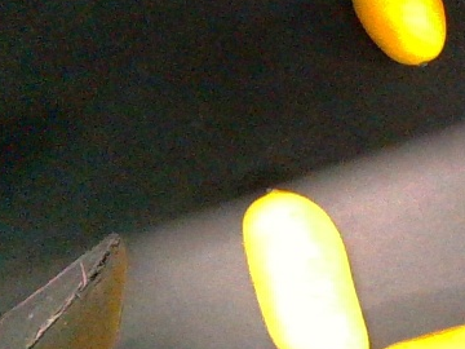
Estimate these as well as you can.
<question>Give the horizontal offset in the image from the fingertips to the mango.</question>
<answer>0.3cm to the left</answer>
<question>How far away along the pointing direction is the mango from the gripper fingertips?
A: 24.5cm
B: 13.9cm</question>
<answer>B</answer>
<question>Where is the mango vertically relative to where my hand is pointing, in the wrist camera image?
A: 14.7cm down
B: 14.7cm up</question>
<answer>A</answer>
